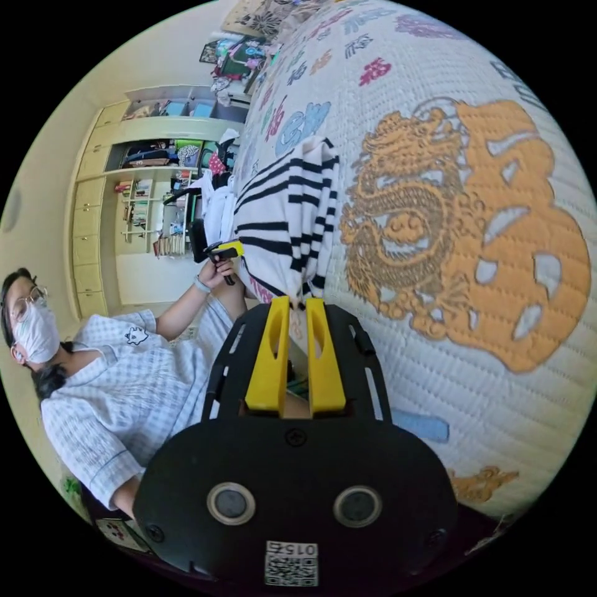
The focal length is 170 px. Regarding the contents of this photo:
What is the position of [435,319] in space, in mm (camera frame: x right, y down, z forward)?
(80, 8, 85)

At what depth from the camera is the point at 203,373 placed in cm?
33.1

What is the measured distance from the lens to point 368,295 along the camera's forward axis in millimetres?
128

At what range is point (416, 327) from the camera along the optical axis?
0.313ft

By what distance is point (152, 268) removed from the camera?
218.8 centimetres

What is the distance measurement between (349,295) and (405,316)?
54 millimetres

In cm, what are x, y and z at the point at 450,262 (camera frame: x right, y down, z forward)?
(8.5, -2.4, 7.5)

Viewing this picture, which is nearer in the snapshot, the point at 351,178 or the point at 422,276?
the point at 422,276

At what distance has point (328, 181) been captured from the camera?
0.142 m

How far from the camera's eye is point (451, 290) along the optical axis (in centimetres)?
7.6

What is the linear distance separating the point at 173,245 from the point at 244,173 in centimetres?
215.9

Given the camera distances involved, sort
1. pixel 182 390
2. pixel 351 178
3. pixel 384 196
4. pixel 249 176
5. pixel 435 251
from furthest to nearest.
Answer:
pixel 249 176 → pixel 182 390 → pixel 351 178 → pixel 384 196 → pixel 435 251

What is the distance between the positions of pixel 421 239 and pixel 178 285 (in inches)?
126.83

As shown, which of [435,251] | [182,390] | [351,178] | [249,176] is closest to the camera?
[435,251]

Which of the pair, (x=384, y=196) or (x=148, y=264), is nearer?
(x=384, y=196)

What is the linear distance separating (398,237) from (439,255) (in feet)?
0.102

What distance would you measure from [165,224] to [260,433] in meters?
3.131

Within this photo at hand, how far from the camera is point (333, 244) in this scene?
0.160 m

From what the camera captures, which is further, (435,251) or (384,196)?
(384,196)

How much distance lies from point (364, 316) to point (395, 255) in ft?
0.169

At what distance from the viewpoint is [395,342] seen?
0.357 feet

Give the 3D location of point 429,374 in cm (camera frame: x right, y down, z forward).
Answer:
(8.1, 4.3, 8.6)

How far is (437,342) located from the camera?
8.3 centimetres
